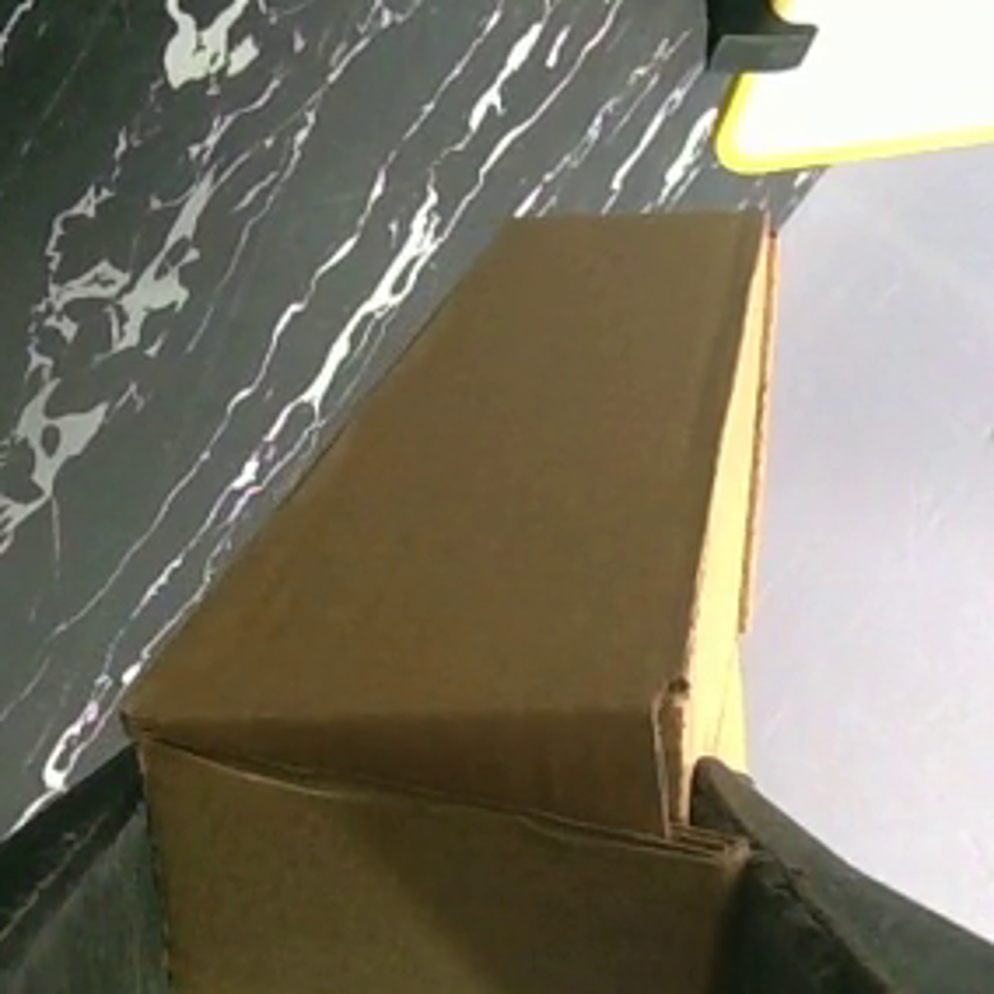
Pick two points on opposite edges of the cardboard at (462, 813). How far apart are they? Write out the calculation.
True size ~ 4.7 cm
Opposite edges: (150, 794), (688, 827)
Size in pixels = sqrt((688 - 150)**2 + (827 - 794)**2) = 539 px
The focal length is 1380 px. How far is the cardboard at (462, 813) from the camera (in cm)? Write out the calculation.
Depth = focal length * true size / size in pixels = 1380 * 4.7 / 539 = 12.0 cm
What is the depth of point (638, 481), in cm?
14.6
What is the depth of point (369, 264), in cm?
33.7
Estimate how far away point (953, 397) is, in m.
0.744
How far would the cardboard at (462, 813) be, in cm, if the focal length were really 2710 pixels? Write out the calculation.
Depth = focal length * true size / size in pixels = 2710 * 4.7 / 539 = 23.6 cm
